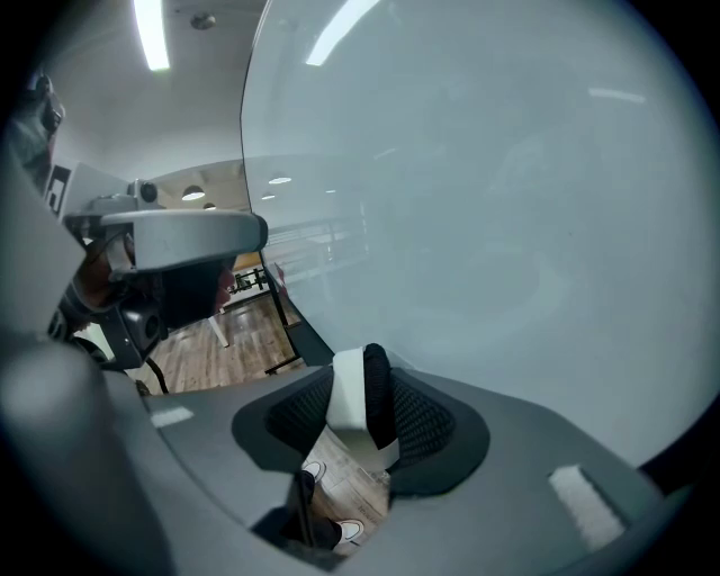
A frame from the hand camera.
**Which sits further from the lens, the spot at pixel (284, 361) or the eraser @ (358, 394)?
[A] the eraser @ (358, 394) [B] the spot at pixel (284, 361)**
B

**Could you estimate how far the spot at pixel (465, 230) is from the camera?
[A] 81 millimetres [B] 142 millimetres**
A

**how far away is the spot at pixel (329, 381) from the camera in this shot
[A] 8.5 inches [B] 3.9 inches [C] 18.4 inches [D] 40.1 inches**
B

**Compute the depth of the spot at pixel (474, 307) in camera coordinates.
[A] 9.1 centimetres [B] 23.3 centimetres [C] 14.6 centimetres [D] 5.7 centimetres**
A

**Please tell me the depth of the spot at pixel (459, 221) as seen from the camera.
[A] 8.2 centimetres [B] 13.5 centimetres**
A

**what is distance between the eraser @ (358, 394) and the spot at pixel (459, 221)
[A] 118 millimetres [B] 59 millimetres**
A

